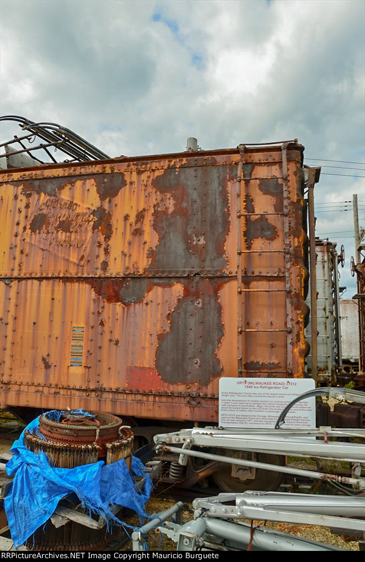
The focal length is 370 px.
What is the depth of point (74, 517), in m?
3.312
